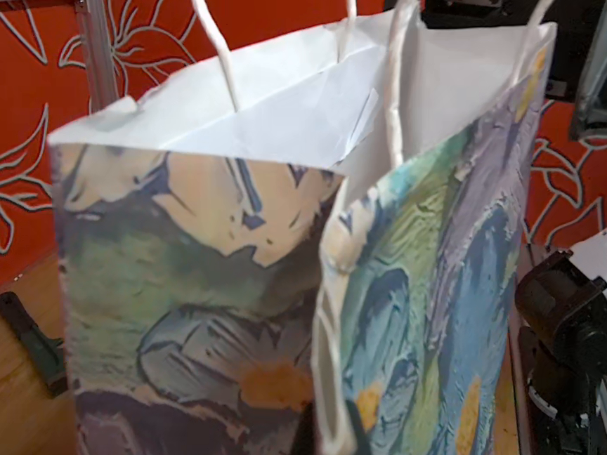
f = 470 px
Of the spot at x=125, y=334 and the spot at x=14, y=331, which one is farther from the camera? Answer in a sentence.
Looking at the spot at x=14, y=331 and the spot at x=125, y=334, the one further back is the spot at x=14, y=331.

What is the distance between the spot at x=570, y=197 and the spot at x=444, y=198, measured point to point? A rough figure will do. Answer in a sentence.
The distance from the spot at x=570, y=197 to the spot at x=444, y=198 is 70 centimeters.

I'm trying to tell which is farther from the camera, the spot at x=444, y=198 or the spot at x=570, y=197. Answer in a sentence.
When the spot at x=444, y=198 and the spot at x=570, y=197 are compared by camera distance, the farther is the spot at x=570, y=197.

